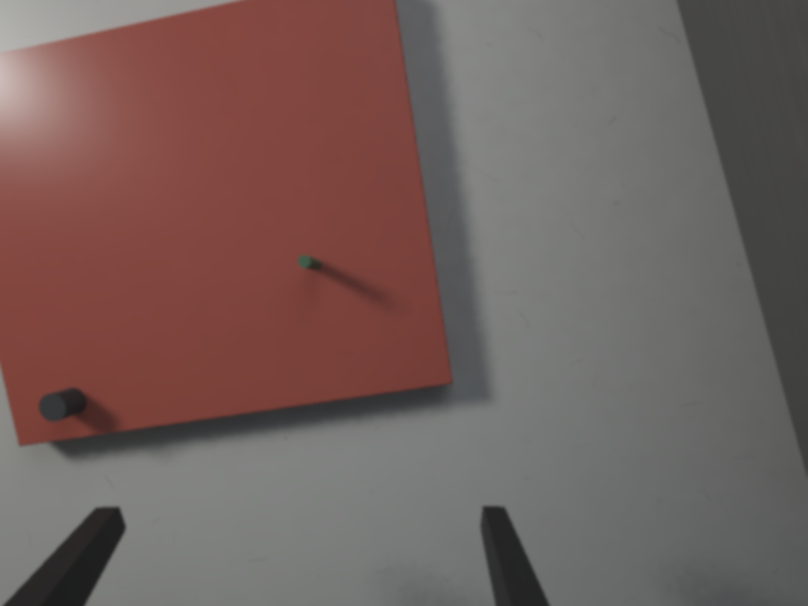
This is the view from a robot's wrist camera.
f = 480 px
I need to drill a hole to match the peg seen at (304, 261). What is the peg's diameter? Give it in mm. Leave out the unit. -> 4
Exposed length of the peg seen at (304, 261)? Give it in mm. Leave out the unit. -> 19
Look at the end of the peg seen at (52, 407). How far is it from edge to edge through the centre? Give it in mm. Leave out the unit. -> 11
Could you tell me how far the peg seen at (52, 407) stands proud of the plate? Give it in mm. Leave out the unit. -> 11
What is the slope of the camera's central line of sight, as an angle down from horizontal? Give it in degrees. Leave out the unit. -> 88
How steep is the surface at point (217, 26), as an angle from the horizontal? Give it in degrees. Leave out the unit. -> 0
